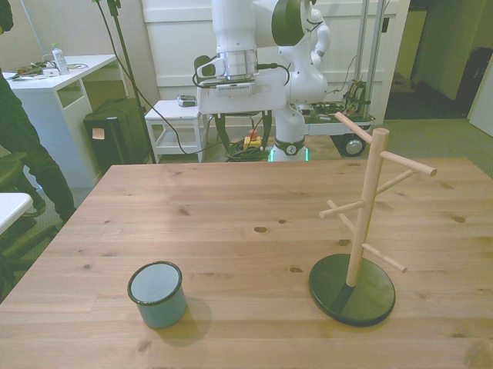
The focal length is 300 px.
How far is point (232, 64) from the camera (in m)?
0.608
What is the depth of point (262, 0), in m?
0.642
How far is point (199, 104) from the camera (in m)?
0.678
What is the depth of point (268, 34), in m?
0.641
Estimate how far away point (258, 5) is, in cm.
63.3
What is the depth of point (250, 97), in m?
0.654
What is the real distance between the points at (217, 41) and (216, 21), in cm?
3.7
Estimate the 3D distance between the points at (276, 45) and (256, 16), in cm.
7.5
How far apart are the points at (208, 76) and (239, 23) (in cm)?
12.2
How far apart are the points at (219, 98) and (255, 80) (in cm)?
9.0
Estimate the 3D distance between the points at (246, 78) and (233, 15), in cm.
12.0
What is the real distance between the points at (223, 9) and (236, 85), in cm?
14.6
